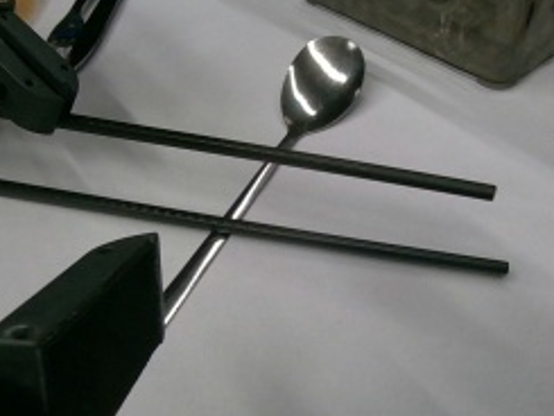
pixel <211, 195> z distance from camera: 20.0 cm
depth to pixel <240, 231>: 18.3 cm
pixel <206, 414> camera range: 13.9 cm
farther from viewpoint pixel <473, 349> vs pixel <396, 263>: Pixel <396, 263>
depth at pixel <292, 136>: 21.5 cm
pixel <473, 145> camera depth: 19.3 cm
